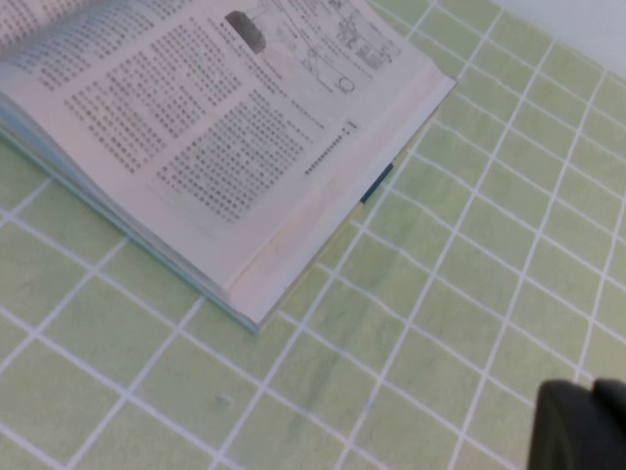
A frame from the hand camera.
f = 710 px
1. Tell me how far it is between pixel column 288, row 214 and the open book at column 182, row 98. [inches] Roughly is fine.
Just about 3 in.
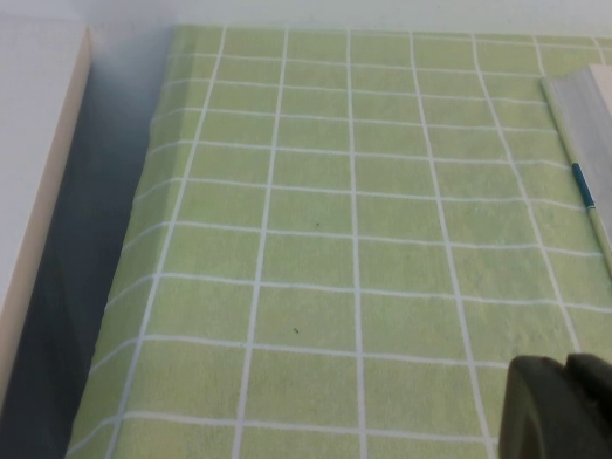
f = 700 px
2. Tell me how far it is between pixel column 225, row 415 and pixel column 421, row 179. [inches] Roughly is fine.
Just about 8 in.
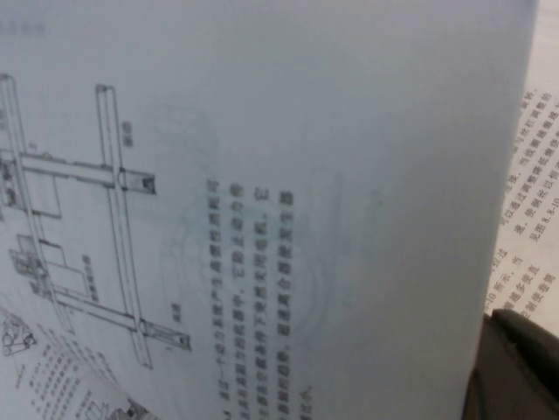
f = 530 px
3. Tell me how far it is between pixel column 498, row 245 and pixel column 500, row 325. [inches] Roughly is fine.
Just about 4 in.
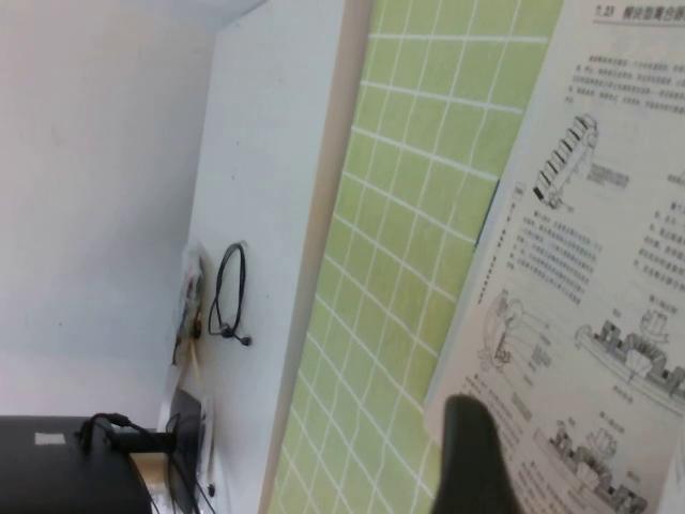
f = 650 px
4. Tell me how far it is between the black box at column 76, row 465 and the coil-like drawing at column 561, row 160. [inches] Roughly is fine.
Just about 32 in.
